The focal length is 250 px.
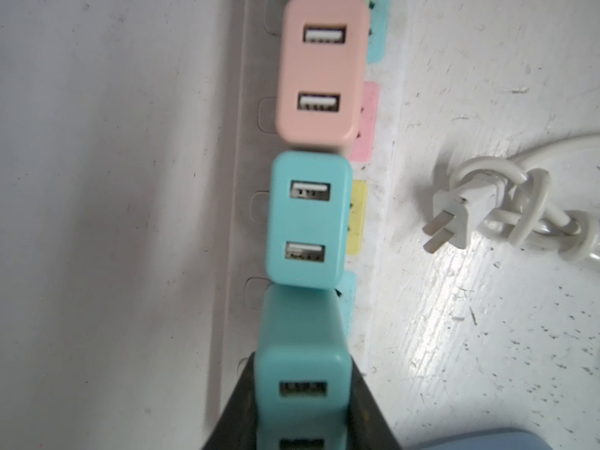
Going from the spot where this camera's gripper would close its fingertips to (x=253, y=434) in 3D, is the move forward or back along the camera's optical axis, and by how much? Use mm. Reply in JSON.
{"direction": "back", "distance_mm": 24}

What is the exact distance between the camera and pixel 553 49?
0.433ft

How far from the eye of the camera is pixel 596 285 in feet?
0.471

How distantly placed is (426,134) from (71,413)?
302mm

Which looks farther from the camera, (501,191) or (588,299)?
(588,299)

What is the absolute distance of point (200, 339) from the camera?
0.172 m

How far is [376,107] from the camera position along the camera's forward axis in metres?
0.116

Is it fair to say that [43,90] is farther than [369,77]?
Yes

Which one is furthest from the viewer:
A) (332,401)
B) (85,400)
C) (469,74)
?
(85,400)

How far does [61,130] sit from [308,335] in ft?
0.670

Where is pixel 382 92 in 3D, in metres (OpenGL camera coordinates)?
(0.038, 0.057, -0.115)

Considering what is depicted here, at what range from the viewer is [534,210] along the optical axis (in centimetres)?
11.6

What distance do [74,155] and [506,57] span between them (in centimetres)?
26.6

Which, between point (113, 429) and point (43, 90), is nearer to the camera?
point (43, 90)

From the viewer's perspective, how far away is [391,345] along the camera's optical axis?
159 mm

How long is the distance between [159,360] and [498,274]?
223mm

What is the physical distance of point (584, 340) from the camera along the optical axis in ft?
0.484

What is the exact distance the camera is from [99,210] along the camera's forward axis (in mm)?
168

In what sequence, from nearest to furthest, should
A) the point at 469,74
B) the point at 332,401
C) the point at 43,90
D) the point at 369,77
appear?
the point at 332,401 < the point at 369,77 < the point at 469,74 < the point at 43,90

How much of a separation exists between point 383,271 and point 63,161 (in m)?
0.218

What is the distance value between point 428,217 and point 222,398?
151mm

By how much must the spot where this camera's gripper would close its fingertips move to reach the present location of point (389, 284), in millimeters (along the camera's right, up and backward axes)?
(56, 15, -60)

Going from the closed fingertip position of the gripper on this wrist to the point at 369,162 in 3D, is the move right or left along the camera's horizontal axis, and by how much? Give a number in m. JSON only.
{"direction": "right", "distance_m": 0.034}

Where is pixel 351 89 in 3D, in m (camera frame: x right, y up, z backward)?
(0.015, 0.037, -0.073)

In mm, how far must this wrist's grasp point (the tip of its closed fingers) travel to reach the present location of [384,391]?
100

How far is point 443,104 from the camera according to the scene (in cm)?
14.0

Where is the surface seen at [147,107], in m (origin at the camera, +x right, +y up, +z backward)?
(-0.096, 0.069, -0.157)
